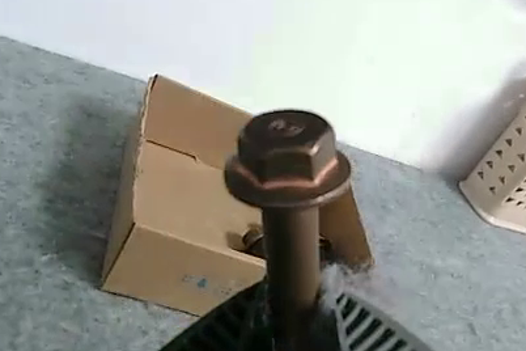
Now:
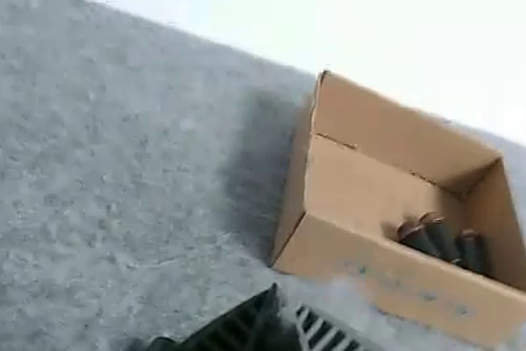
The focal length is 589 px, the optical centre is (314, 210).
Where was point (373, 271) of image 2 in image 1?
[214, 284]
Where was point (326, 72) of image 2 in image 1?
[157, 77]
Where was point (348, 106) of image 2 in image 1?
[184, 113]
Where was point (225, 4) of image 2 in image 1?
[40, 4]
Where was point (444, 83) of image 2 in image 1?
[284, 90]
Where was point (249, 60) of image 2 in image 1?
[72, 66]
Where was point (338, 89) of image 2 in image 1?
[171, 94]
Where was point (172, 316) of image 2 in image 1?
out of view
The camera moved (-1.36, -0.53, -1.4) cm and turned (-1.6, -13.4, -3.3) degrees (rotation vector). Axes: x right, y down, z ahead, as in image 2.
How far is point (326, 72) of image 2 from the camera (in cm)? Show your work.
In image 1: (157, 77)
Lens distortion: small
Corrected for the turn = (157, 77) rotated by (1.6, 13.4, 3.3) degrees = (306, 59)
Disparity in x = 306 − 326 = -20 px
Pixels from centre = 306 − 314 = -8 px
Depth = (focal length × move right − pixels from centre × move ahead) / disparity = (589 × (-1.36) − (-8) × (-1.4)) / (-20) = (-801.04 − 11.2) / (-20) = -812.24 / (-20) = 40.6 cm
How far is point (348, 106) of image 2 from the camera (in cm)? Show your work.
In image 1: (184, 113)
Lens distortion: small
Corrected for the turn = (184, 113) rotated by (1.6, 13.4, 3.3) degrees = (330, 95)
Disparity in x = 330 − 348 = -18 px
Pixels from centre = 330 − 314 = 16 px
Depth = (focal length × move right − pixels from centre × move ahead) / disparity = (589 × (-1.36) − 16 × (-1.4)) / (-18) = (-801.04 − (-22.4)) / (-18) = -778.64 / (-18) = 43.3 cm
